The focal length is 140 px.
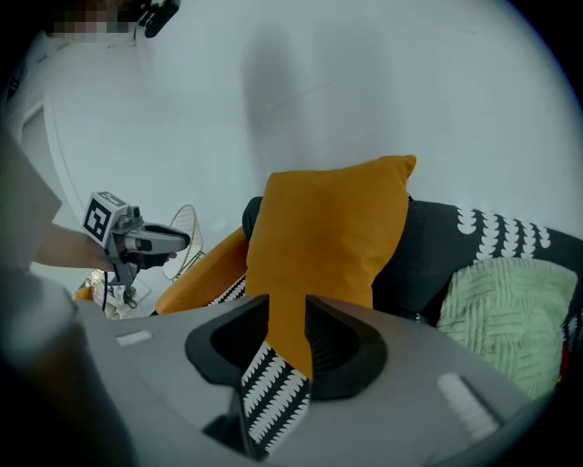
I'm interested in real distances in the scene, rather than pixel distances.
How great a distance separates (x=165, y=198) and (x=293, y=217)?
1.481m

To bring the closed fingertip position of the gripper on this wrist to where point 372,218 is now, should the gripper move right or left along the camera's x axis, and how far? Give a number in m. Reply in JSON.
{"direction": "right", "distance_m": 0.159}

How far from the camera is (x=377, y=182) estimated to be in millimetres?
237

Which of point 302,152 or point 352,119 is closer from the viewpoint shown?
point 352,119

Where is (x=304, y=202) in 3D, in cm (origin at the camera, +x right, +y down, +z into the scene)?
(3.3, -6.2, 30.1)

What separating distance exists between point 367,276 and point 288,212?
0.709 ft

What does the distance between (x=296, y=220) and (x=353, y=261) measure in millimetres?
147

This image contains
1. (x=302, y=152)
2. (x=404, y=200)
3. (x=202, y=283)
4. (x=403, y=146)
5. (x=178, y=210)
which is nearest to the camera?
(x=404, y=200)

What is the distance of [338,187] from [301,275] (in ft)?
0.658

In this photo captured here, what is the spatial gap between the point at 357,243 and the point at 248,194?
2.228ft

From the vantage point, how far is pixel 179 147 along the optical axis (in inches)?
33.56

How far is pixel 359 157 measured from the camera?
1.147 feet

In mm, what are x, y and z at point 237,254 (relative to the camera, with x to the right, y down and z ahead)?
(-303, 139, 755)

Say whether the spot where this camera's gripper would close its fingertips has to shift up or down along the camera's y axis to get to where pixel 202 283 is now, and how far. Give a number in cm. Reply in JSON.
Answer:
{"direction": "down", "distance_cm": 21.8}

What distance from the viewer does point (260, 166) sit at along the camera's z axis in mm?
595

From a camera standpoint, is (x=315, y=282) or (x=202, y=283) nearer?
(x=315, y=282)

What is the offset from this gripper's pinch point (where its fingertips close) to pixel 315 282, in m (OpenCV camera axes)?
(0.057, 0.048, 0.149)

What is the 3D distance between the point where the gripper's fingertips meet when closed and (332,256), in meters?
0.164

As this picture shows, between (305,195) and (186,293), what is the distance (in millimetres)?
731

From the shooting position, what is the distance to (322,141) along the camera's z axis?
15.15 inches

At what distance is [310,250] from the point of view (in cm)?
27.2

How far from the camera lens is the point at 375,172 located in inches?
9.54

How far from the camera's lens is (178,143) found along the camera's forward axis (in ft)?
2.753

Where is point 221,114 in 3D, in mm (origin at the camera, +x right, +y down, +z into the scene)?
(-333, -568, 510)

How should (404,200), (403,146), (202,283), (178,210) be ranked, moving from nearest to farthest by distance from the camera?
(404,200) < (403,146) < (202,283) < (178,210)

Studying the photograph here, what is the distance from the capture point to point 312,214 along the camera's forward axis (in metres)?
0.284
